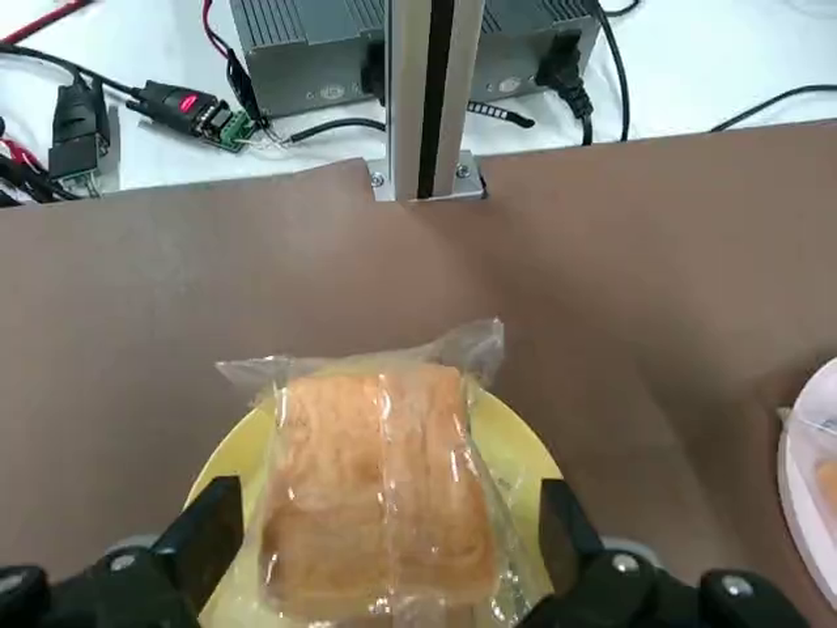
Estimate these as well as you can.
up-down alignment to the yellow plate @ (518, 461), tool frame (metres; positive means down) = 0.03
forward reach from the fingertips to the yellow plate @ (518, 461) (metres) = 0.10
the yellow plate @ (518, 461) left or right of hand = right
